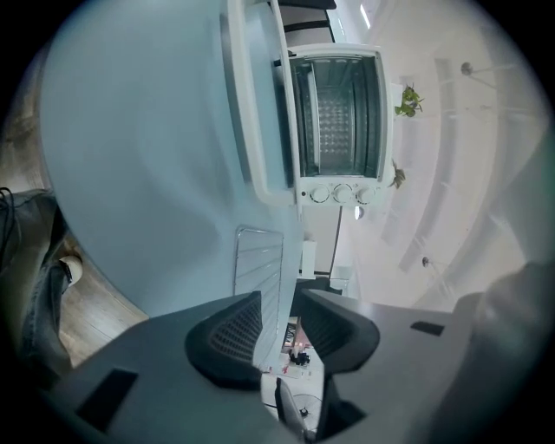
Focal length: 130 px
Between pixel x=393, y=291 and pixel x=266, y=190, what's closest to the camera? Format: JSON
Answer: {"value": "pixel x=266, y=190"}
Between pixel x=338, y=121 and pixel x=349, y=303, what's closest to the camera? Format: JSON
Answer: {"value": "pixel x=349, y=303"}
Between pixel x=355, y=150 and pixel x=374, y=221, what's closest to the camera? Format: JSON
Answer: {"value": "pixel x=355, y=150"}
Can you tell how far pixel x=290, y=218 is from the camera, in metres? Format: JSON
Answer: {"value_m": 0.435}
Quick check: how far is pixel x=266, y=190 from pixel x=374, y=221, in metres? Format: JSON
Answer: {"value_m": 5.387}
